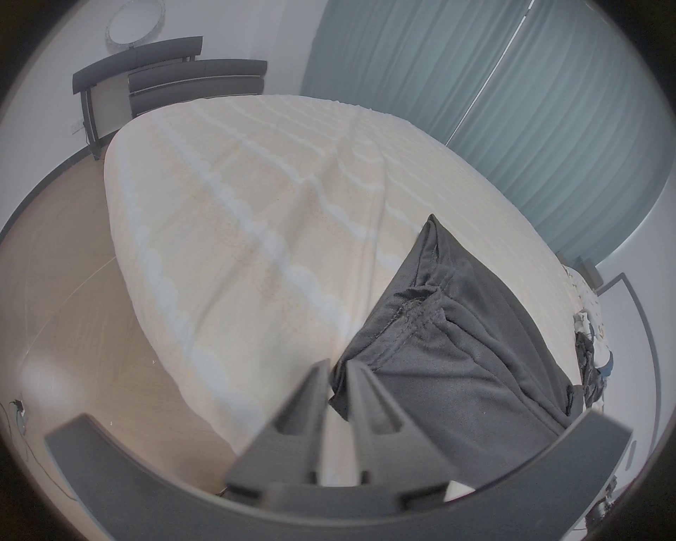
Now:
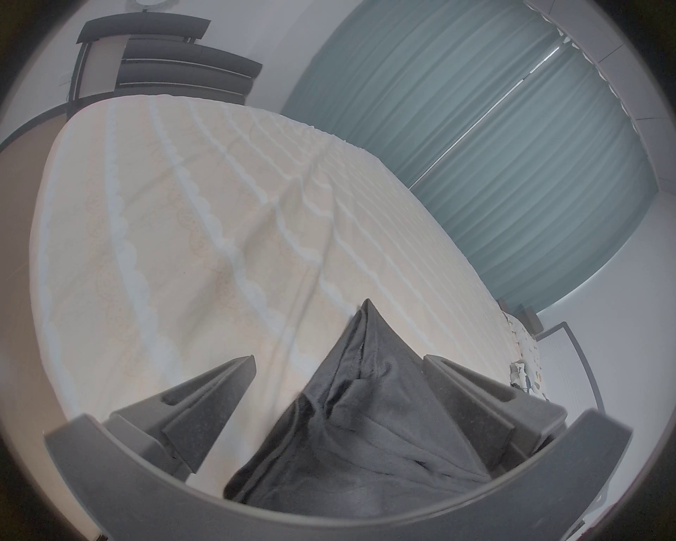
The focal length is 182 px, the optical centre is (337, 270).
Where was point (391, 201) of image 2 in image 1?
[431, 154]
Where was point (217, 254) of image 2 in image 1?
[300, 186]
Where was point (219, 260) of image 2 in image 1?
[302, 190]
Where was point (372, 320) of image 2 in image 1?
[440, 228]
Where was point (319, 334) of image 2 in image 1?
[395, 242]
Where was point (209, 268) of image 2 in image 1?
[296, 194]
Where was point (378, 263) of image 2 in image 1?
[432, 199]
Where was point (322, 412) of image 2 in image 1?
[413, 298]
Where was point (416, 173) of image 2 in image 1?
[449, 129]
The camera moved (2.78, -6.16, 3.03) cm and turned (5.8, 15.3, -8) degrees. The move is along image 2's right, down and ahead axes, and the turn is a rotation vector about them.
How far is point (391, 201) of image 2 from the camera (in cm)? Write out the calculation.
In image 1: (431, 154)
Lens distortion: too large to triangulate
Depth by eye ≈ 57.9 cm
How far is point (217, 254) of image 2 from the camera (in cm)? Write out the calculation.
In image 1: (300, 186)
Lens distortion: too large to triangulate
Depth by eye ≈ 13.4 cm
